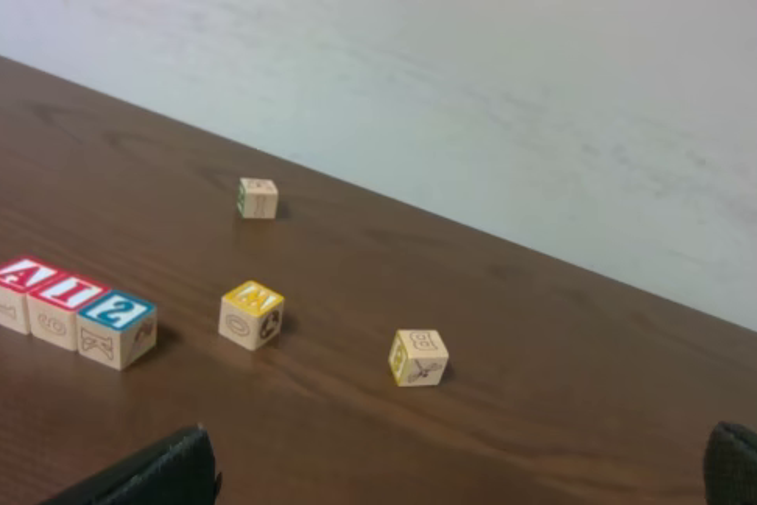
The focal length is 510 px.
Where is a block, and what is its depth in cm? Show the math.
Pixel: (249, 321)
Edge pixels: (223, 300), (279, 330)
Apparent span = √((279 − 223)² + (330 − 300)²) = 64 px
Real span ≈ 4.3 cm
Depth = focal length × real span / apparent span = 510 × 4.3 / 64 = 34.3 cm
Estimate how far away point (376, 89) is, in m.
0.591
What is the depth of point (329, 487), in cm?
27.5
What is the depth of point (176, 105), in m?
0.644
